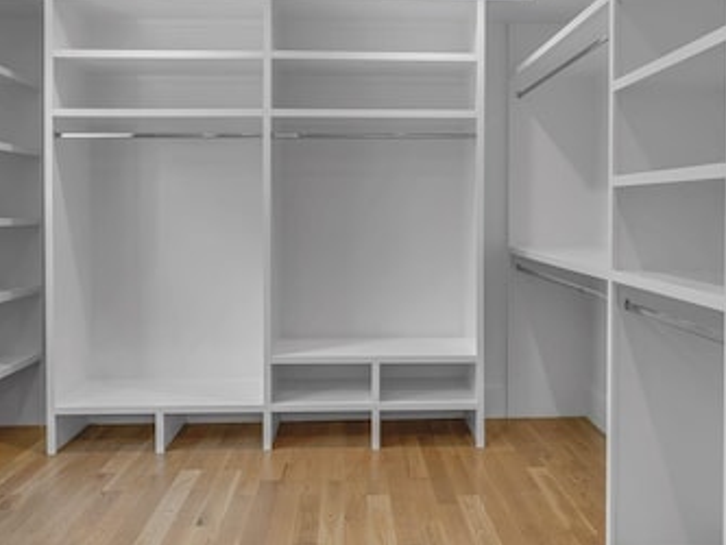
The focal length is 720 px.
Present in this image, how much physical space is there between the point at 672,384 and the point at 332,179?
2078mm

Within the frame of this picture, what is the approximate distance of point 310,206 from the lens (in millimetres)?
3896

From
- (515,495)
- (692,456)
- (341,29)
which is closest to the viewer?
(692,456)

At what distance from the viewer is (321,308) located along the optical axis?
3963mm

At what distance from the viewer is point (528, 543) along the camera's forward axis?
2.56m

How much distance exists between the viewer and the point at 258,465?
11.0ft

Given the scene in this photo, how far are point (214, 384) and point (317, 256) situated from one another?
2.80 ft

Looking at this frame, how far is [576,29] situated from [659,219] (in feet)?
2.88

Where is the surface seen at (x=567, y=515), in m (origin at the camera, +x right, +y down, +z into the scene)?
(0.77, 0.91, 2.79)

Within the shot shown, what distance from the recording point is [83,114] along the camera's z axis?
11.0ft

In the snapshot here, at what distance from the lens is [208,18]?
12.1ft

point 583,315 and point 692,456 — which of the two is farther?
point 583,315

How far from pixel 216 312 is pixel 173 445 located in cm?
71

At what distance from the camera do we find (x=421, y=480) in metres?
3.15

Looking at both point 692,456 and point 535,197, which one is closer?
point 692,456

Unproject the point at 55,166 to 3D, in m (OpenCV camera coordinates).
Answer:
(-1.45, -0.51, 3.43)

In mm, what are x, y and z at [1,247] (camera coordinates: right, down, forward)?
(-1927, -143, 3912)

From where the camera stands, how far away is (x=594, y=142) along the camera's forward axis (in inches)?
151

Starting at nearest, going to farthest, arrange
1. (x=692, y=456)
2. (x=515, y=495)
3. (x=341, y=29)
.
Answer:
(x=692, y=456), (x=515, y=495), (x=341, y=29)

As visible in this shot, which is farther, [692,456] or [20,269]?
[20,269]

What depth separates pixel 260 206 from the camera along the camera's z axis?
3860 mm

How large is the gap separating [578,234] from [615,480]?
173 cm

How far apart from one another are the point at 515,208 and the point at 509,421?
116cm
